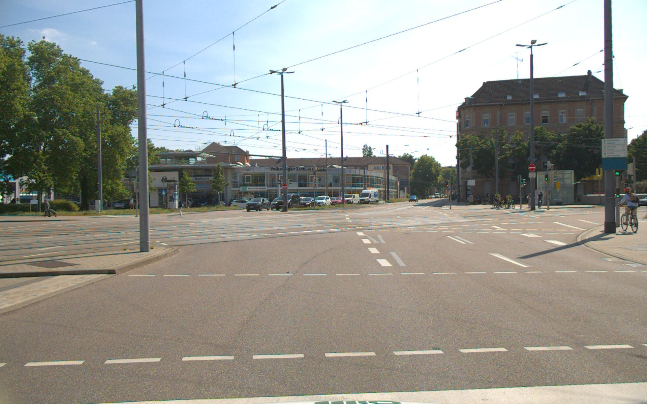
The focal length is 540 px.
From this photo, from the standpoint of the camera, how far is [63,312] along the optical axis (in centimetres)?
737

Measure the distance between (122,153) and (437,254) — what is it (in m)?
64.9

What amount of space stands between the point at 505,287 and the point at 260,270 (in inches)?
200

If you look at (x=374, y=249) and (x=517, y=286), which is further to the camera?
(x=374, y=249)

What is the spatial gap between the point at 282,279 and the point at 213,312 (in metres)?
3.17

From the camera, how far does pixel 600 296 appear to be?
880 centimetres

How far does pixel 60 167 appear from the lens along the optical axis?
209 ft

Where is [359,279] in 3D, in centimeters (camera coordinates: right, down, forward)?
(60, 149, 1060)

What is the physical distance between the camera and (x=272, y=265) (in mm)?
12767

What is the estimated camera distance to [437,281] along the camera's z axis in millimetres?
10361

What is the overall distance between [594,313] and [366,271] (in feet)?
16.7

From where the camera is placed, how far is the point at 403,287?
31.3 ft

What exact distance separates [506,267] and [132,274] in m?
8.13

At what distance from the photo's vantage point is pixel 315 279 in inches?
415

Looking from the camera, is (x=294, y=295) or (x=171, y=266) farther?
(x=171, y=266)

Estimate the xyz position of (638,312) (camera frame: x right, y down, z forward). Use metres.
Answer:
(4.28, 1.50, 7.52)

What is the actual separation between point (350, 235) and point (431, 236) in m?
3.14

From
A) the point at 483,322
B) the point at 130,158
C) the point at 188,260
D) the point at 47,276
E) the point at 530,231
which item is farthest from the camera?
the point at 130,158

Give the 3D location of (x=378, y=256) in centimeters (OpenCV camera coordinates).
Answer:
(137, 150, 1480)

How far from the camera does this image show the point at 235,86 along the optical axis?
20721 mm

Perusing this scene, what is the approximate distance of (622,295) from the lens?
28.9 ft

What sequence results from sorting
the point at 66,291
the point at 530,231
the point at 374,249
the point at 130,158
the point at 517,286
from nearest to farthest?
1. the point at 66,291
2. the point at 517,286
3. the point at 374,249
4. the point at 530,231
5. the point at 130,158

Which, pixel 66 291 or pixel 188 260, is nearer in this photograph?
pixel 66 291
